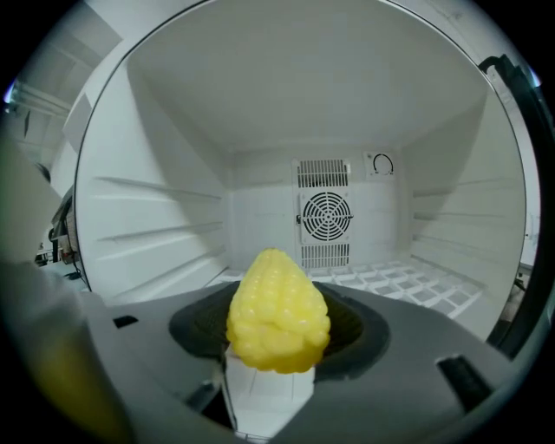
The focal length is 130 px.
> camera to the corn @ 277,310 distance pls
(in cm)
That's 7.5 cm.
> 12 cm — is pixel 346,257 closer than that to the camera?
No.
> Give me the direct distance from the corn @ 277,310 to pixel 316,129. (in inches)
Straight line: 8.8 in.
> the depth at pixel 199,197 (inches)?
Around 6.0 in.
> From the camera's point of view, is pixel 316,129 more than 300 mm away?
No.
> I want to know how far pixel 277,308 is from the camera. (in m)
Depth: 0.076 m.
